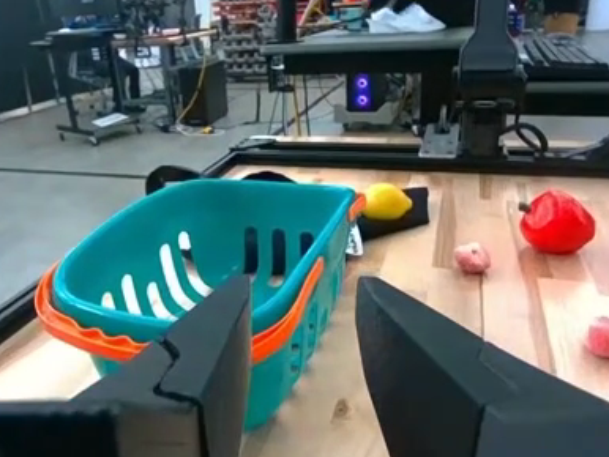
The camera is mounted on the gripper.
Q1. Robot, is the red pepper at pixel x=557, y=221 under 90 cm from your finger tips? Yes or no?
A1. Yes

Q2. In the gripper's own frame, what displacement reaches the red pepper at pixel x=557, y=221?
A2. Right 26.5 cm, down 11.6 cm, forward 34.1 cm

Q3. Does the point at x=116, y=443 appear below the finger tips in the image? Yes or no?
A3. Yes

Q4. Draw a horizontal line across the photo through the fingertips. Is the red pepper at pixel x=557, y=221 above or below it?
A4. Above

